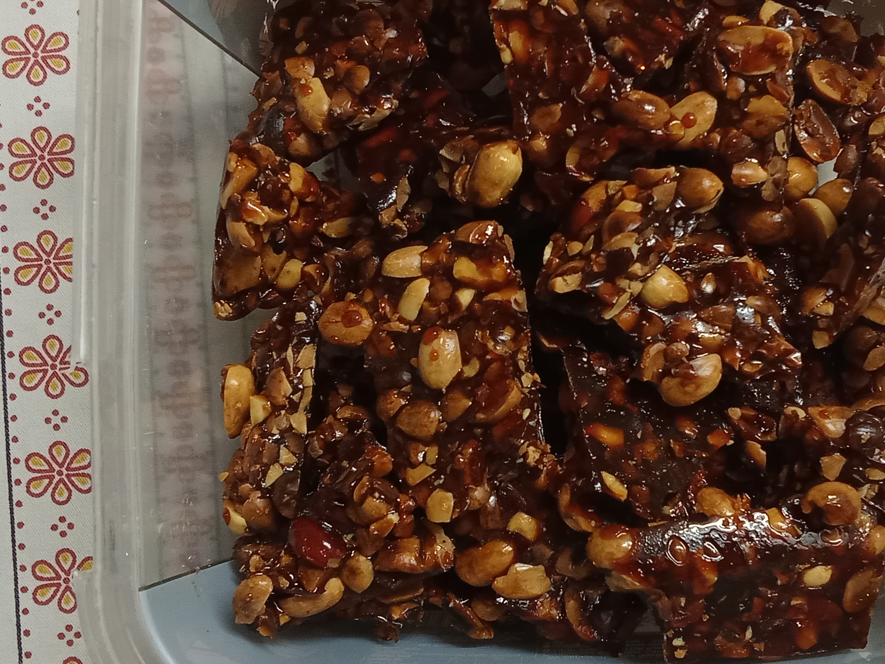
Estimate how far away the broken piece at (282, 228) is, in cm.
21.6
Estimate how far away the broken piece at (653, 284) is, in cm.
21.1
